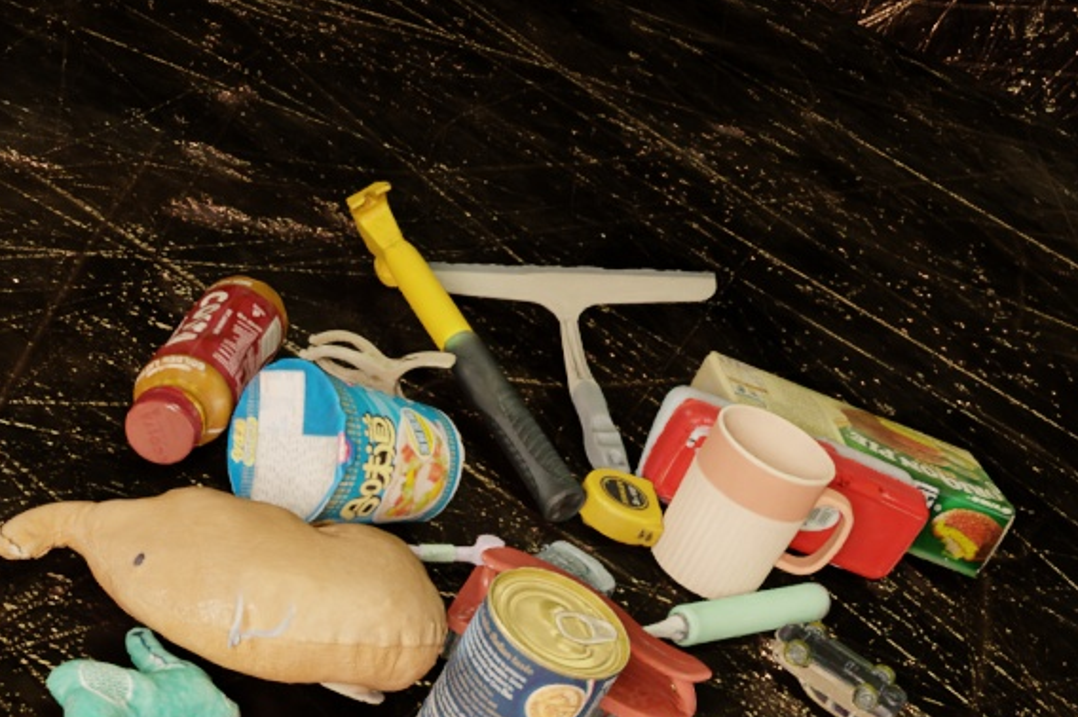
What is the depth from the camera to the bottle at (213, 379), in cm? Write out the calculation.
Opposite edges: (273, 290), (139, 455)
Physical size parallel to the image plane: about 12.6 cm
Size in pixels = sqrt((273 - 139)^2 + (455 - 290)^2) = 213 px
Focal length: about 1740 px
Distance from the camera = focal length * physical size / size in pixels = 1740 * 12.6 / 213 = 102.9 cm
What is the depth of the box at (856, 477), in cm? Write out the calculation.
Opposite edges: (650, 431), (916, 536)
Physical size parallel to the image plane: about 20.1 cm
Size in pixels = sqrt((916 - 650)^2 + (536 - 431)^2) = 286 px
Distance from the camera = focal length * physical size / size in pixels = 1740 * 20.1 / 286 = 122.3 cm
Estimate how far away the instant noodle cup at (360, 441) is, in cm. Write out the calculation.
Opposite edges: (233, 411), (455, 492)
Physical size parallel to the image plane: about 13.6 cm
Size in pixels = sqrt((455 - 233)^2 + (492 - 411)^2) = 236 px
Distance from the camera = focal length * physical size / size in pixels = 1740 * 13.6 / 236 = 100.3 cm
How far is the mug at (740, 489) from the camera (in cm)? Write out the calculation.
Opposite edges: (801, 429), (705, 598)
Physical size parallel to the image plane: about 12.8 cm
Size in pixels = sqrt((801 - 705)^2 + (598 - 429)^2) = 194 px
Distance from the camera = focal length * physical size / size in pixels = 1740 * 12.8 / 194 = 114.8 cm
